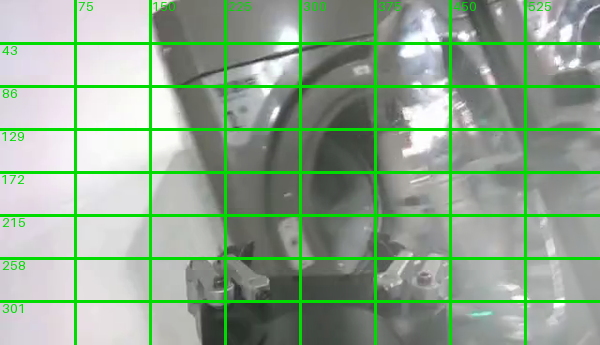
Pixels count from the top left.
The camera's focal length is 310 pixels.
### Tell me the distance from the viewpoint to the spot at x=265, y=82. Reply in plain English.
The picture puts the spot at x=265, y=82 at a depth of 51.0 cm.

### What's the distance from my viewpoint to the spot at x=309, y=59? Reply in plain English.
The distance from the camera to the spot at x=309, y=59 is 53.3 cm.

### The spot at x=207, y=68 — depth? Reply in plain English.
In this image, the depth of the spot at x=207, y=68 is roughly 49.3 cm.

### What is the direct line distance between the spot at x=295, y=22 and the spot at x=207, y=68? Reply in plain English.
Measured in 3D, the distance from the spot at x=295, y=22 to the spot at x=207, y=68 is 17.7 cm.

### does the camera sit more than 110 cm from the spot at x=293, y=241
No.

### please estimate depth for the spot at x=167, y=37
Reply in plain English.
Along the camera's viewing axis, the spot at x=167, y=37 is 50.9 cm out.

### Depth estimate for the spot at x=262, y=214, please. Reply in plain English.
From the lens, the spot at x=262, y=214 is about 49.1 cm away.

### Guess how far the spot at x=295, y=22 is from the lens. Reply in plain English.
In this image, the depth of the spot at x=295, y=22 is roughly 53.8 cm.

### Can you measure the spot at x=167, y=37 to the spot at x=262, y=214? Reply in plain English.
The distance of the spot at x=167, y=37 from the spot at x=262, y=214 is about 33.1 cm.

